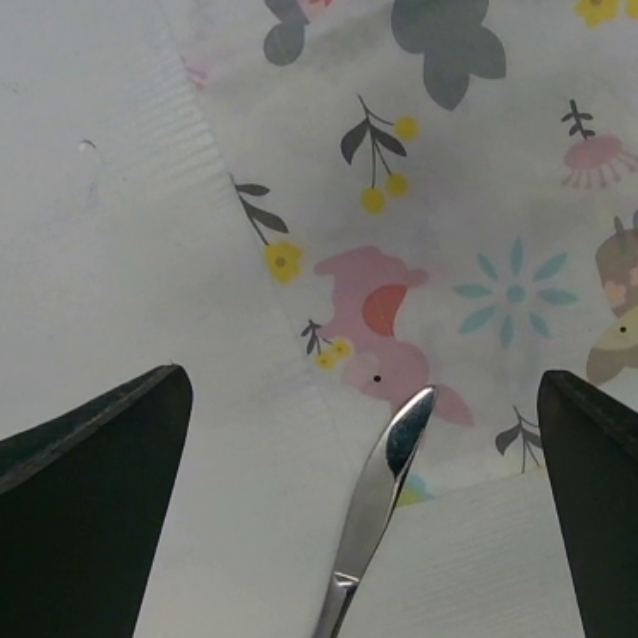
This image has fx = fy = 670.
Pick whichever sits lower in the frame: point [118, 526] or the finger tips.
point [118, 526]
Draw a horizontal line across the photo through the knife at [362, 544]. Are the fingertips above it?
yes
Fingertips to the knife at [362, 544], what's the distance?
about 5.4 inches
